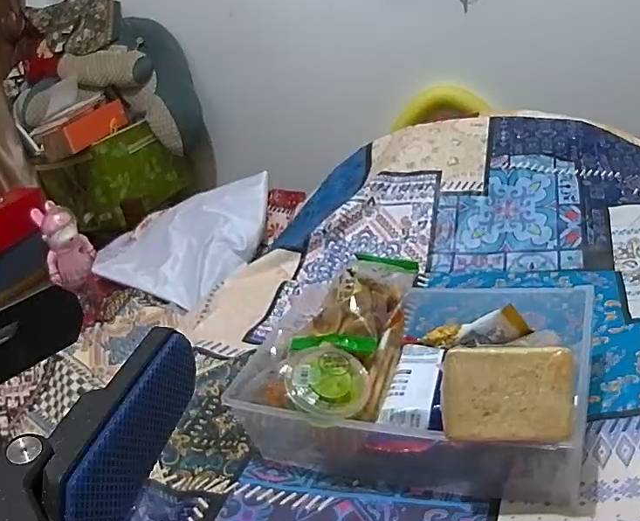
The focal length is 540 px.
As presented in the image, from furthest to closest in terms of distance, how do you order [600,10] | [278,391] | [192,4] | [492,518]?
1. [192,4]
2. [600,10]
3. [278,391]
4. [492,518]

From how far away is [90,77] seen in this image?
68.15 inches

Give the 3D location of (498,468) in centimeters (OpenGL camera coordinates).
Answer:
(10.6, -13.3, -30.9)

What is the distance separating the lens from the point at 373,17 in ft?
4.931

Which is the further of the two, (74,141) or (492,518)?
(74,141)

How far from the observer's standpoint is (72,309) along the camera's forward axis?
143 millimetres

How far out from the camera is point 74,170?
5.459 feet

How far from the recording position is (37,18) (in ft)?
6.057

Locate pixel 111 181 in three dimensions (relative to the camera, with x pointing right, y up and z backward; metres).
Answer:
(-0.685, 0.234, -1.658)

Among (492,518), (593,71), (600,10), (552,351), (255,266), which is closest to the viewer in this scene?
(552,351)

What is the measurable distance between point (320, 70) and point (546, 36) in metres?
0.719

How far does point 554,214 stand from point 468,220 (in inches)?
4.47

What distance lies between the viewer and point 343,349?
39.4 centimetres

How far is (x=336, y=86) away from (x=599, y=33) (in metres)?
0.831

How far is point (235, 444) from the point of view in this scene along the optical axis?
0.451 metres

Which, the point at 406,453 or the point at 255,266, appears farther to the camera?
the point at 255,266

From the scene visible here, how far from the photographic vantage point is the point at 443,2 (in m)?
1.392

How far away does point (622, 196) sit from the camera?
62.6 centimetres

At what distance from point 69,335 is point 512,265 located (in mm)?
578

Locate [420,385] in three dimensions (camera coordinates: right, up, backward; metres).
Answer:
(0.067, -0.088, -0.366)

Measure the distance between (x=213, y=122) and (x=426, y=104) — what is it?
81.2 cm

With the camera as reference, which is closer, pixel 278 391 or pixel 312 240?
pixel 278 391

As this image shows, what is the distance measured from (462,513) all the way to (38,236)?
1.219 m
